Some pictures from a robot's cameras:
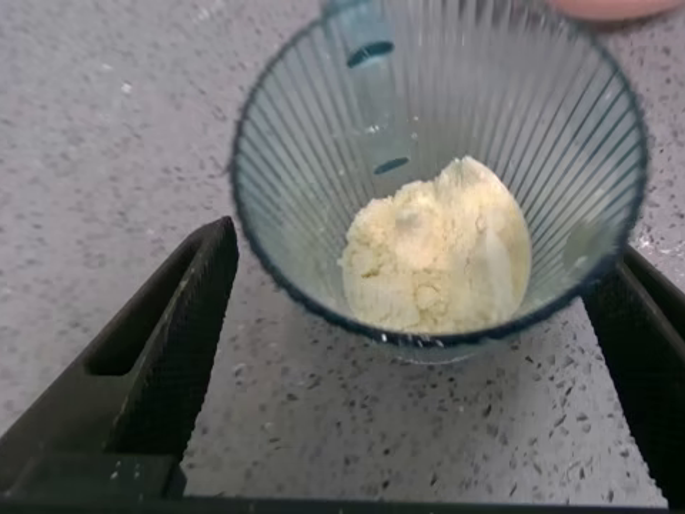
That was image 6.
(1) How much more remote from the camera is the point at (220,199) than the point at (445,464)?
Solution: 2.1 inches
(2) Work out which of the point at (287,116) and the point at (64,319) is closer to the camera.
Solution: The point at (287,116)
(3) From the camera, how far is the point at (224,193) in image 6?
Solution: 8.8 inches
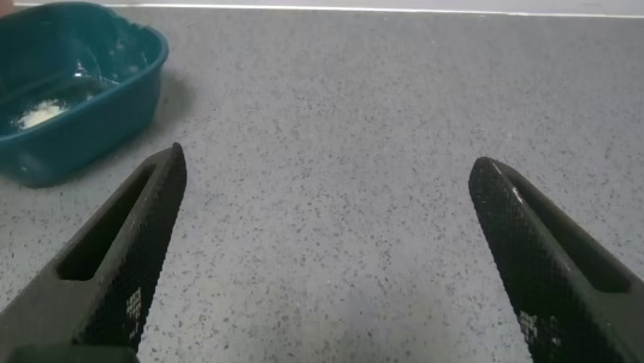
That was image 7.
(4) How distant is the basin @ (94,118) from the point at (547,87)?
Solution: 19.4 inches
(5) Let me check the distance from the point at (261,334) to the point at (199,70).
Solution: 13.6 inches
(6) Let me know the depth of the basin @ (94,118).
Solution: 12.4 inches
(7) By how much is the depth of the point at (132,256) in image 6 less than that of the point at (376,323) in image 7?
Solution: 1.8 inches
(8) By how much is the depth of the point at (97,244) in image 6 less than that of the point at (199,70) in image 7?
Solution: 9.9 inches
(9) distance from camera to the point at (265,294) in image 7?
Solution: 10.9 inches
